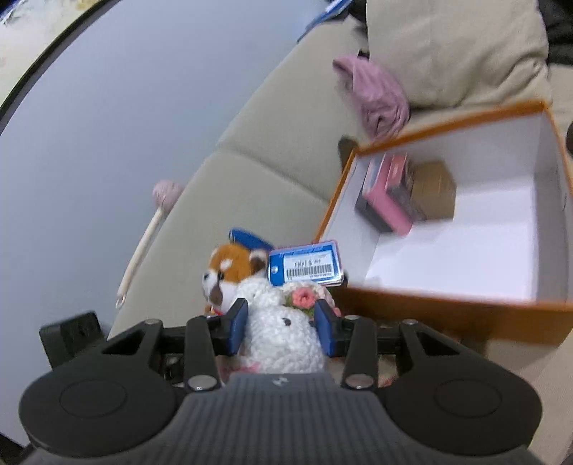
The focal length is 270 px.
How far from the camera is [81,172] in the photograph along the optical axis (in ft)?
1.639

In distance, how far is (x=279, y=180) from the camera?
0.497 m

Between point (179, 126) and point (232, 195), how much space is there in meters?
0.283

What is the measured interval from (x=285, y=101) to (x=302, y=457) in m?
0.592

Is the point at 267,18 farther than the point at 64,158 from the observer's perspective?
Yes

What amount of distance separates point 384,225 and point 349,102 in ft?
0.976

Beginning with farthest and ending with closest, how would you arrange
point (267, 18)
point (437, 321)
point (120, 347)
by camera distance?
point (267, 18)
point (437, 321)
point (120, 347)

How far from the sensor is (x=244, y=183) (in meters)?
0.502

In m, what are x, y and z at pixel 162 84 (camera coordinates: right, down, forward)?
(-0.321, -0.410, 0.556)

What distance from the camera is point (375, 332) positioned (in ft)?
0.264

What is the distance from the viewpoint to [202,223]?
0.493m

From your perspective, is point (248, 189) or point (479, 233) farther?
point (248, 189)

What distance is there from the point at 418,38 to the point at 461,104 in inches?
5.93

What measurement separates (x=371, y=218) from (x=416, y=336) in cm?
32.8

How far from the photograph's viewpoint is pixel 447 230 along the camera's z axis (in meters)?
0.326

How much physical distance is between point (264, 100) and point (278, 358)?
57.5 centimetres

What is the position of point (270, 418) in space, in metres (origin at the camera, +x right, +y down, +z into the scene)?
(-0.003, 0.036, 0.046)

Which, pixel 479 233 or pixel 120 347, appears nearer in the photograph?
pixel 120 347

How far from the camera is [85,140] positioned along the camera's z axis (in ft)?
1.604

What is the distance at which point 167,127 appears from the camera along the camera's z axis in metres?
0.582

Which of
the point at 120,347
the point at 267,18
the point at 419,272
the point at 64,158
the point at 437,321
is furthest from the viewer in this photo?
the point at 267,18

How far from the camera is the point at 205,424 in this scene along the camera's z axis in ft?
0.139

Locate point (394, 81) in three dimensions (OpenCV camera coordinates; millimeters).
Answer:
(225, -332, 448)
